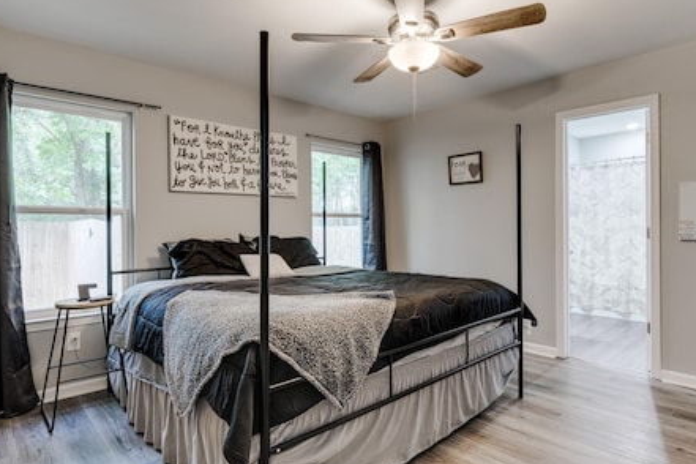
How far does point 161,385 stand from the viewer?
2.17 metres

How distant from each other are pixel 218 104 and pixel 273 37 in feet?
3.59

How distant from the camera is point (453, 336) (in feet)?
7.61

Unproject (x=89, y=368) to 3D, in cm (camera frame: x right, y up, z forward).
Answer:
(-181, -95, 310)

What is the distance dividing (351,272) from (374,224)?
62.5 inches

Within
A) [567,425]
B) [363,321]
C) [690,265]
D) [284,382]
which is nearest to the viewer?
[284,382]

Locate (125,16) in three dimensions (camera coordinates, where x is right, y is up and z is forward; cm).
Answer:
(-133, 129, 262)

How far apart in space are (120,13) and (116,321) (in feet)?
6.02

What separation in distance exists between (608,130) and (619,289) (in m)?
1.96

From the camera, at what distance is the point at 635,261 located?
5.02m

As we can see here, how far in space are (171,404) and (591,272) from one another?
512cm

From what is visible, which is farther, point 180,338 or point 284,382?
point 180,338

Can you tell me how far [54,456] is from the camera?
2186mm

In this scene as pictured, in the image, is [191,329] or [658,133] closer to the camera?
[191,329]

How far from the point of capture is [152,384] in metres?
2.28

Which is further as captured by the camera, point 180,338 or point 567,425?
point 567,425

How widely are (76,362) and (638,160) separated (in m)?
5.86

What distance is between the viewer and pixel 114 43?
118 inches

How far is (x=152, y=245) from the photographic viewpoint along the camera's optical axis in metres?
3.38

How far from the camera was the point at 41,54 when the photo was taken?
2888 mm

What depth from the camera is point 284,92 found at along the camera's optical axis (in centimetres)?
406

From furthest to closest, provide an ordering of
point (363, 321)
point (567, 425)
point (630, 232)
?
point (630, 232) > point (567, 425) > point (363, 321)

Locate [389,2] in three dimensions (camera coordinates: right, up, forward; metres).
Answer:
(0.23, 1.29, 2.41)
